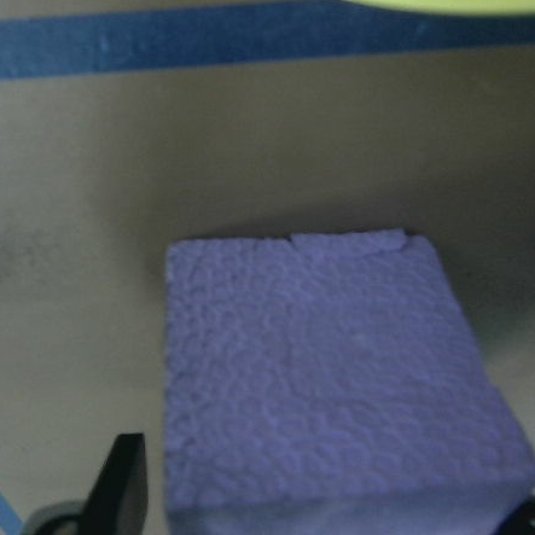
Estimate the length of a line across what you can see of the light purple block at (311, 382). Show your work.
Physical size ≈ 5.6 cm
Endpoints: (166, 382), (490, 382)
Size in the image = 490 − 166 = 324 px
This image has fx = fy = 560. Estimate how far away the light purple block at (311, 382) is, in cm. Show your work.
Distance = focal length × physical size / size in the image = 560 × 5.6 / 324 = 9.7 cm
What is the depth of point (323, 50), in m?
0.096
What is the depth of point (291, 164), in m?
0.112
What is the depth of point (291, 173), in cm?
11.3
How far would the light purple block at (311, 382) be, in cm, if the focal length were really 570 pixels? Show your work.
Distance = focal length × physical size / size in the image = 570 × 5.6 / 324 = 9.9 cm
